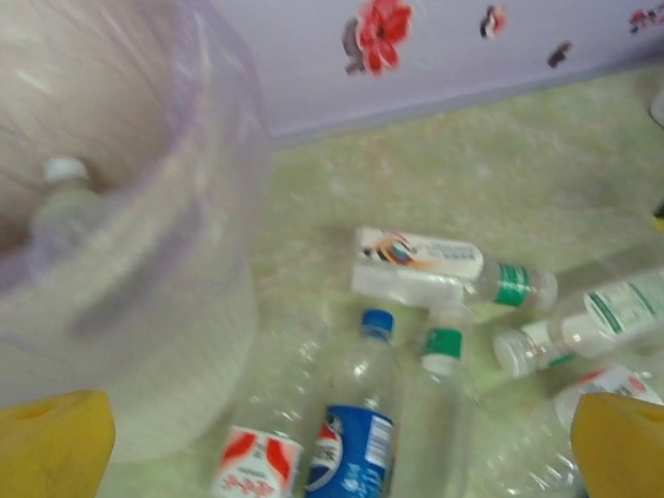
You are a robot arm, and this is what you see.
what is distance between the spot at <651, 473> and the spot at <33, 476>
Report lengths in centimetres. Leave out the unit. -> 9.5
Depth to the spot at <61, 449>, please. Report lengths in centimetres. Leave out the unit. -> 7.8
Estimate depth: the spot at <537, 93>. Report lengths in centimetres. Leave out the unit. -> 65.6
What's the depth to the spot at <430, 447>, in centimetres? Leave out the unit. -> 40.4
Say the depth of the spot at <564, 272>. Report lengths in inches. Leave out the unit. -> 19.5
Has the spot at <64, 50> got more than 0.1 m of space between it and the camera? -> Yes
